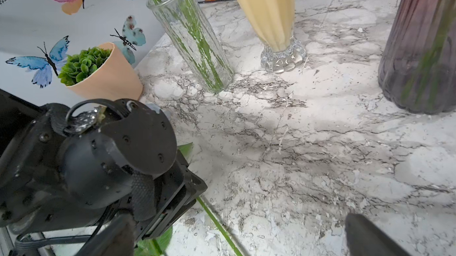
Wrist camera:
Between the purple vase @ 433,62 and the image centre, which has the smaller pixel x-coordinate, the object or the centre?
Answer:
the centre
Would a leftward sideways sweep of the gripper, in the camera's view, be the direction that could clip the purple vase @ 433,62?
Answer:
no
